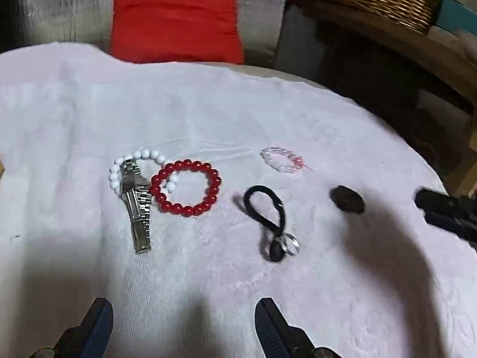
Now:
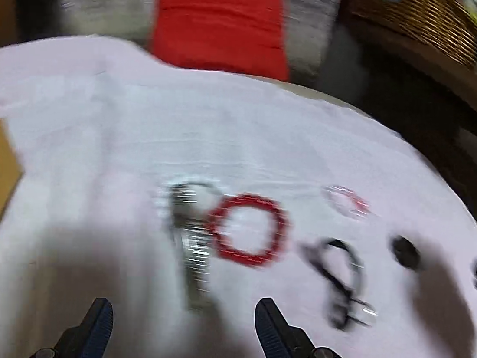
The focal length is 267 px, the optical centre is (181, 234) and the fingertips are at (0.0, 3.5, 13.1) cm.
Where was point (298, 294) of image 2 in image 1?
[231, 236]
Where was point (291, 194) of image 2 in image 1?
[228, 157]
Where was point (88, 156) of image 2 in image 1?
[57, 149]
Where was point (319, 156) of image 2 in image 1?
[261, 126]
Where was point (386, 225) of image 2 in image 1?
[325, 177]
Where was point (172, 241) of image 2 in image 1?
[123, 204]
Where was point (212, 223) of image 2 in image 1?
[154, 186]
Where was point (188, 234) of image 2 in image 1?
[135, 197]
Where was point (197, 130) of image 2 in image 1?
[149, 116]
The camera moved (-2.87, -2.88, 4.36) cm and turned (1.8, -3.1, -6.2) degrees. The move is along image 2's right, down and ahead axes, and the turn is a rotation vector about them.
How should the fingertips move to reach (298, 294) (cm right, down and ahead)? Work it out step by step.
Same point in image 1: (231, 236)
Lens distortion: too large to triangulate
Estimated depth ~ 16.6 cm
Right of the camera ~ 8.0 cm
Down from the camera ~ 4.1 cm
From the fingertips = (right, down, depth) - fingertips = (8.0, 4.1, 16.6) - (0.0, 3.5, 13.1) = (8.0, 0.6, 3.5) cm
Between the fingers? no
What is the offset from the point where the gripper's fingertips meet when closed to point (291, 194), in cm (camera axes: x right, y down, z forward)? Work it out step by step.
Same point in image 1: (228, 157)
Lens distortion: too large to triangulate
Estimated depth ~ 22.9 cm
Right of the camera ~ 10.2 cm
Down from the camera ~ -3.7 cm
From the fingertips = (right, down, depth) - fingertips = (10.2, -3.7, 22.9) - (0.0, 3.5, 13.1) = (10.2, -7.2, 9.8) cm
Between the fingers? no
